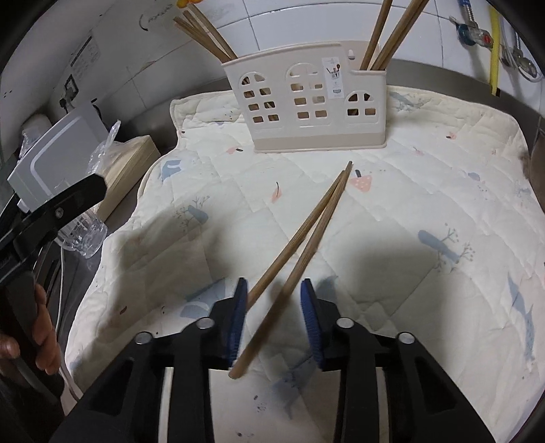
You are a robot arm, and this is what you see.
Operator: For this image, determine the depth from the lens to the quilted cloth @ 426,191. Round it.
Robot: 18cm
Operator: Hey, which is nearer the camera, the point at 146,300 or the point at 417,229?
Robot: the point at 417,229
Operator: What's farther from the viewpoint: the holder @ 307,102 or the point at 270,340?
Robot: the holder @ 307,102
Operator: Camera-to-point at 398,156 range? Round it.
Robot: 22cm
